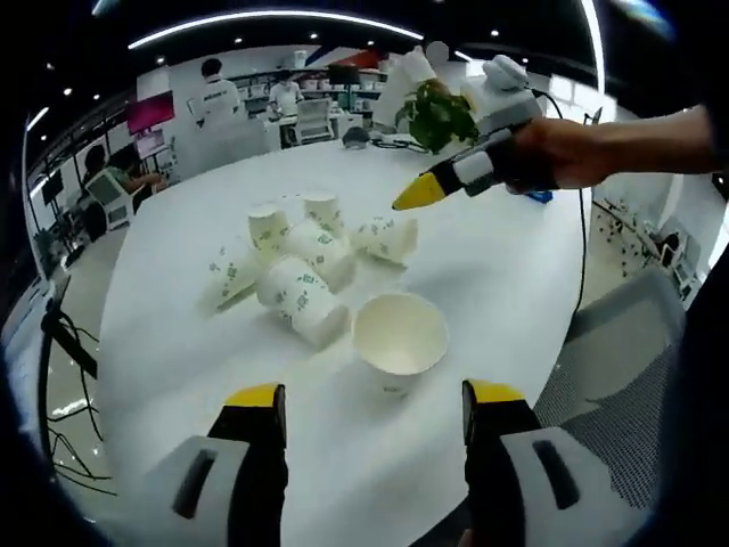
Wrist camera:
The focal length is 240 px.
Which is farther out, the surface at x=379, y=210 or the surface at x=255, y=192? Answer: surface at x=255, y=192
the surface at x=466, y=114 further from lens than the surface at x=550, y=163
Answer yes or no. Answer: Yes
The surface at x=437, y=139 vs the surface at x=260, y=244, which is nearer the lens? Answer: surface at x=260, y=244
